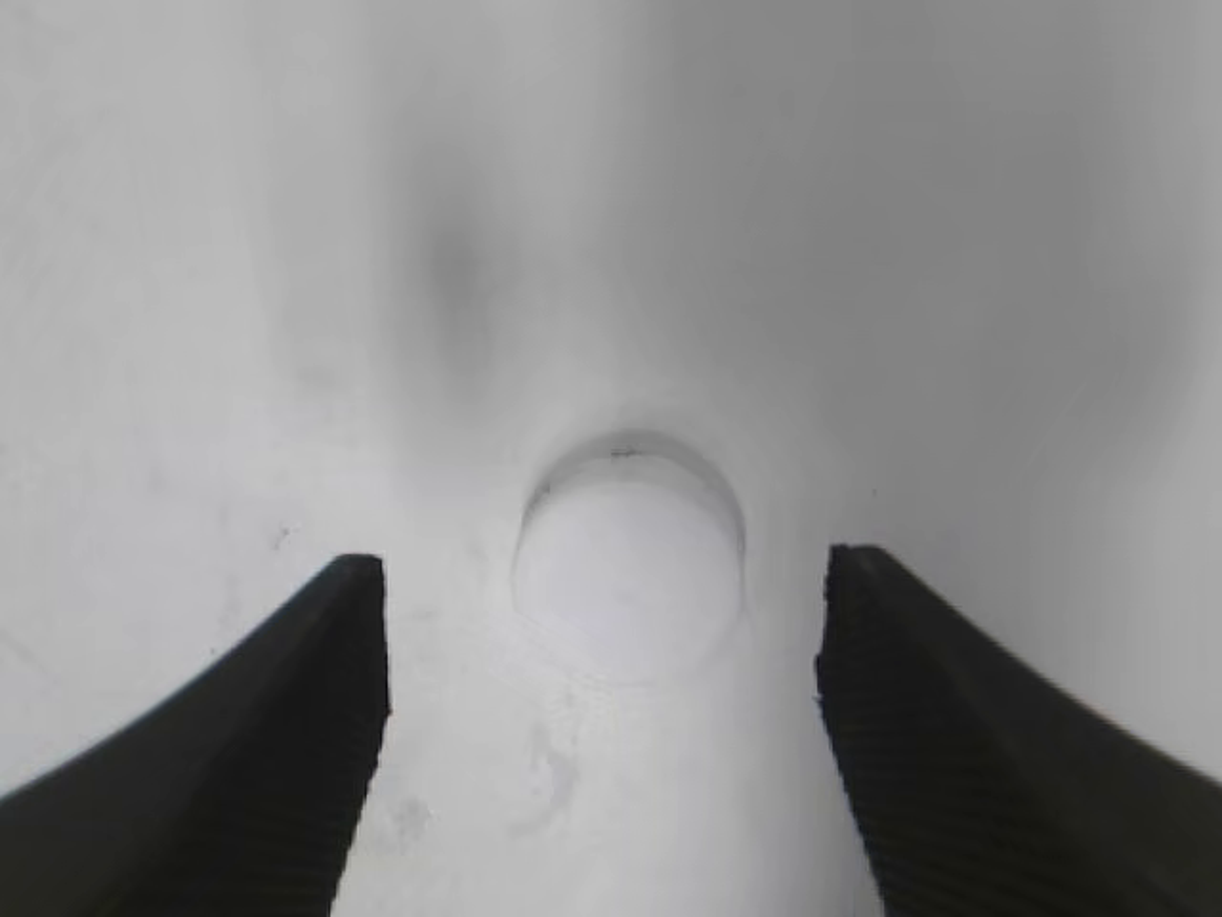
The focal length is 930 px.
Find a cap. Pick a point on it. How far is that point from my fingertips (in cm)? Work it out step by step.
Where the fingertips would meet: pixel (606, 619), depth ≈ 12.1 cm
Cap: pixel (629, 554), depth ≈ 15.6 cm
Ahead = object depth - fingertip depth = 15.6 - 12.1 = 3.5 cm
Right of the fingertips ≈ 0.3 cm
Down from the fingertips ≈ -0.3 cm
Total distance = √(ahead² + right² + down²) = √(3.5² + 0.3² + (-0.3)²) = 3.5 cm
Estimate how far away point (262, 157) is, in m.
0.14
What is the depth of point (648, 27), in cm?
13.3
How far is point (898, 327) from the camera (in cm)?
14.3
